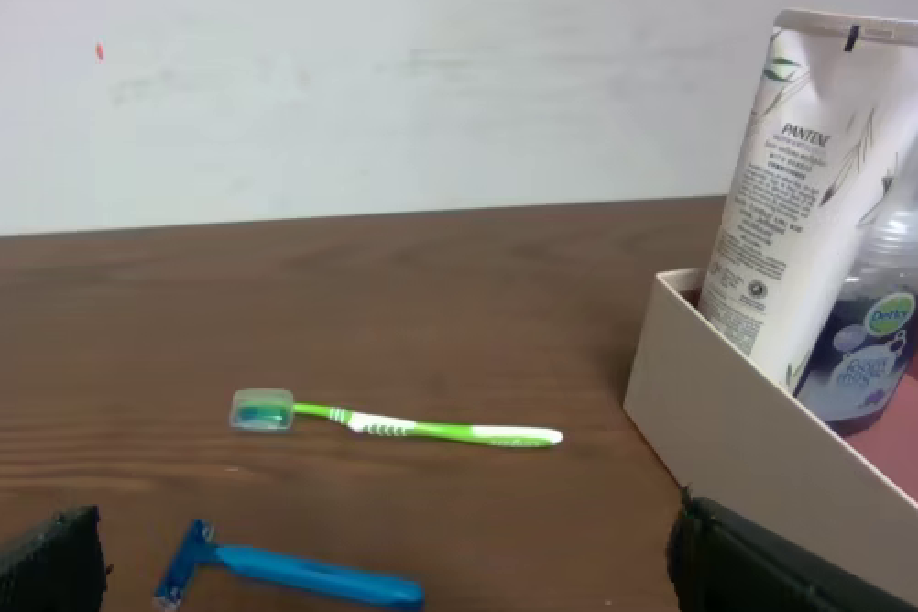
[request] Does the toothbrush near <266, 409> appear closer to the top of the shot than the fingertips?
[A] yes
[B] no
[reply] A
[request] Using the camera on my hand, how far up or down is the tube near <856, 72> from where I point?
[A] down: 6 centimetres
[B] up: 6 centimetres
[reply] B
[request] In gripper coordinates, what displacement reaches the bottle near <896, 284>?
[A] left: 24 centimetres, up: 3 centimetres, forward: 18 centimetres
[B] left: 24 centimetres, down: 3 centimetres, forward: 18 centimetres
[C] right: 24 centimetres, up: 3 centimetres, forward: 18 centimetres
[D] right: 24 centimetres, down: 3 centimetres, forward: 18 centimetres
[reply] D
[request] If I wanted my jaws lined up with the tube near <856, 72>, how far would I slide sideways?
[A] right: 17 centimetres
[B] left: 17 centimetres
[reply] A
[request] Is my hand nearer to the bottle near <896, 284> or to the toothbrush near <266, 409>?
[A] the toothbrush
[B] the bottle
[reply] A
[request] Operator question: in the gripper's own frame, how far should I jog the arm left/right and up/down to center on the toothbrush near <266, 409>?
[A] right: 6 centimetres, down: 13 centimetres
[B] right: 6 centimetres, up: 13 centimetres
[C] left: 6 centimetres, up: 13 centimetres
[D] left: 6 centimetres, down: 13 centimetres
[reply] D
